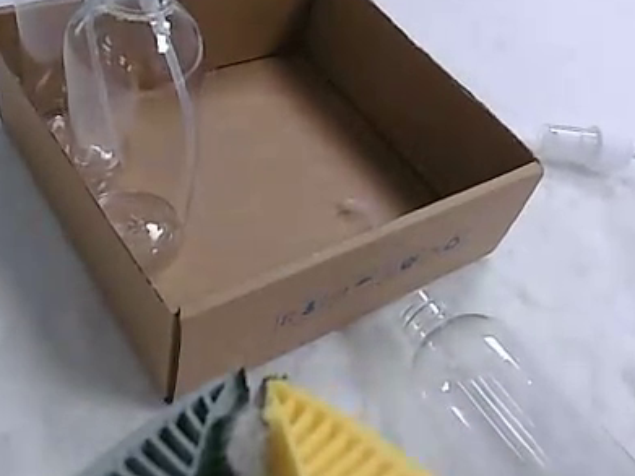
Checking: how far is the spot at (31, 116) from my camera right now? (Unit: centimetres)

27.4 cm.

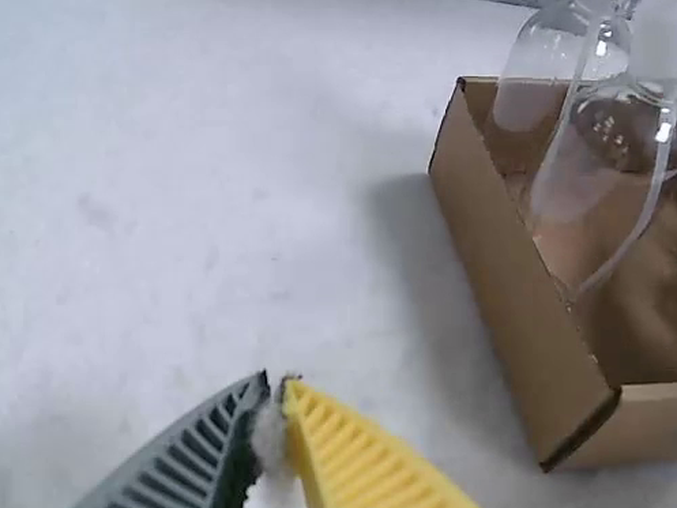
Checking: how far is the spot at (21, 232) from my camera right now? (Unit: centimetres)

26.8 cm.

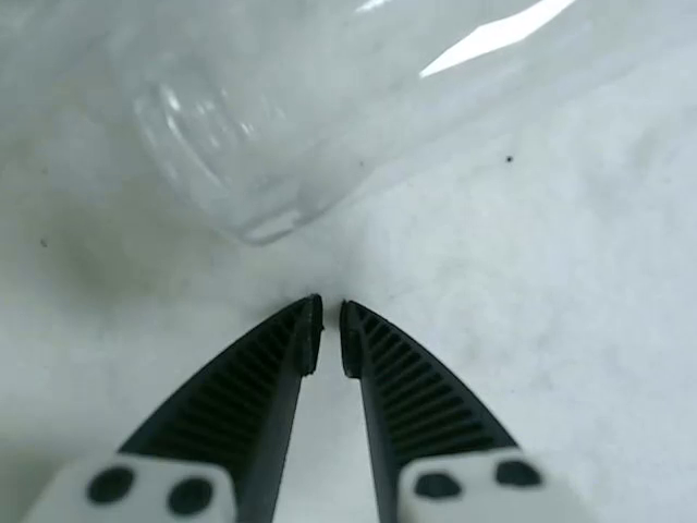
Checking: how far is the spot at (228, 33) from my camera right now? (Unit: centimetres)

11.5 cm.

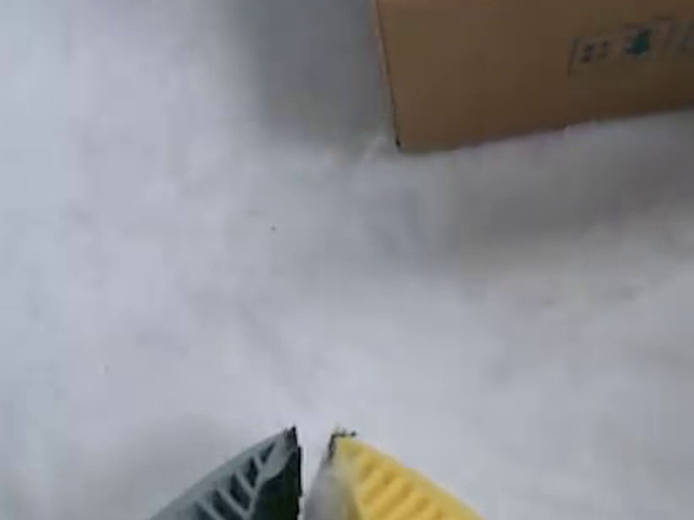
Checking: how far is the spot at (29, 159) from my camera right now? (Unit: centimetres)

21.6 cm.

